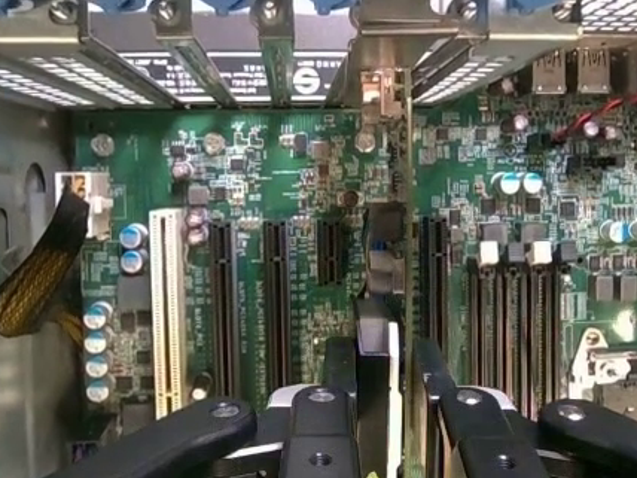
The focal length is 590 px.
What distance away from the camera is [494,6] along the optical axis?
0.116m

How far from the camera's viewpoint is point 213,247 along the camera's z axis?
22.4 cm

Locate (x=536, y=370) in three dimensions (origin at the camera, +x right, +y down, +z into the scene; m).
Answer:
(0.088, 0.053, 0.237)

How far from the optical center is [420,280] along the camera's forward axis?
0.232 metres

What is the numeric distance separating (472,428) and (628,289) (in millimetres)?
169

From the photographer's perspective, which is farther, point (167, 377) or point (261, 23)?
point (167, 377)

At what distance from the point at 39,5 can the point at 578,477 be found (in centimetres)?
12.9

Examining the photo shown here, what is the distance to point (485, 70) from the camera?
150 mm

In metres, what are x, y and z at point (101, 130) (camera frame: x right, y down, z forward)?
(-0.082, -0.041, 0.223)

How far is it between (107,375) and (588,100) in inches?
8.51

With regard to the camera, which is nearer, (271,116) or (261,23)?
(261,23)

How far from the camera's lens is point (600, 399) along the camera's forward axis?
240 mm

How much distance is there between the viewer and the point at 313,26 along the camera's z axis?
0.224m

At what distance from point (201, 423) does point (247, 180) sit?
0.137 metres

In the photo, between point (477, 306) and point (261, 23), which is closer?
point (261, 23)

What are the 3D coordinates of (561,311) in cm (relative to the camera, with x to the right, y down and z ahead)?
(10.0, 3.0, 23.8)

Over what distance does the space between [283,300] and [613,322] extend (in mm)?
136

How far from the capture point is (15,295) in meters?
0.159

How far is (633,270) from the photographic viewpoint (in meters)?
0.238

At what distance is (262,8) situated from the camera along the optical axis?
0.114 m

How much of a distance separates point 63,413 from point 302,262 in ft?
0.352
